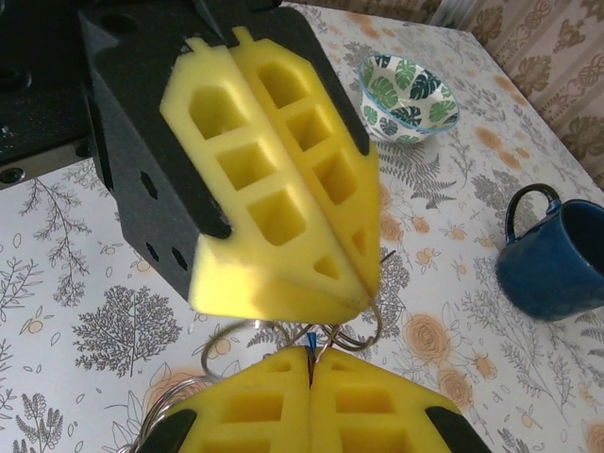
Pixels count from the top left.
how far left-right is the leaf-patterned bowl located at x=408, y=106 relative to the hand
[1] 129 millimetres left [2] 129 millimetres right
2
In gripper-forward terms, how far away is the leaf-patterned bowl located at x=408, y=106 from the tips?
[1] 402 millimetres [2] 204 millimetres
1
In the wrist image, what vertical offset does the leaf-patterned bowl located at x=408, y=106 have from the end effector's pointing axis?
14 millimetres up
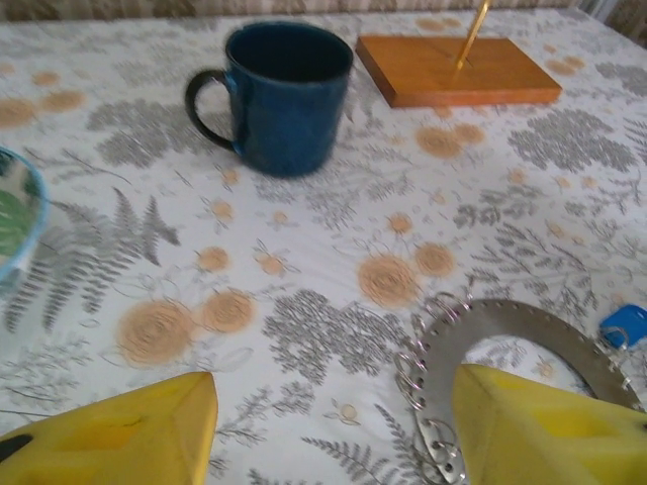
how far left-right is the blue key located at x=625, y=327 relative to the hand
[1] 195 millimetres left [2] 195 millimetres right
2
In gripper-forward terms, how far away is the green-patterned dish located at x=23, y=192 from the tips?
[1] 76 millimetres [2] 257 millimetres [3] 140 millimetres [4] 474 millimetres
3
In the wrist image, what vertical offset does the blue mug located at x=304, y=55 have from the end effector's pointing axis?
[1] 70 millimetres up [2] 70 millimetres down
1
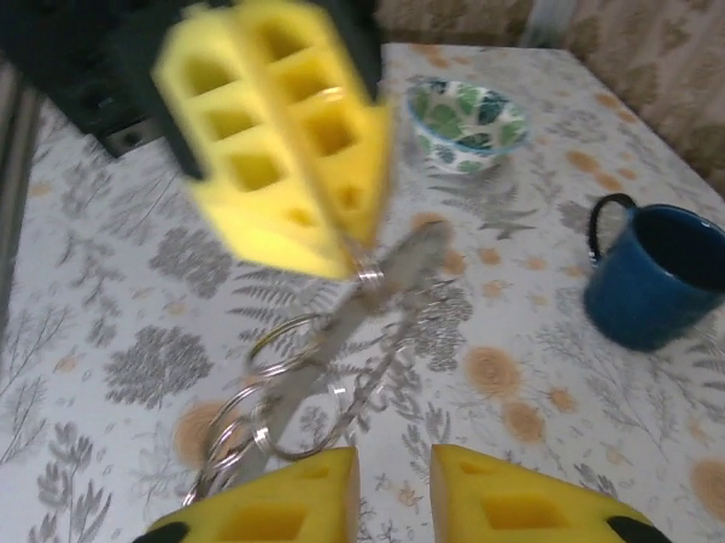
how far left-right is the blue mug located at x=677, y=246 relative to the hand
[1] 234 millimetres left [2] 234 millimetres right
2
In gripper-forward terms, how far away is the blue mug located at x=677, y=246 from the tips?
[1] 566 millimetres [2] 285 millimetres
2
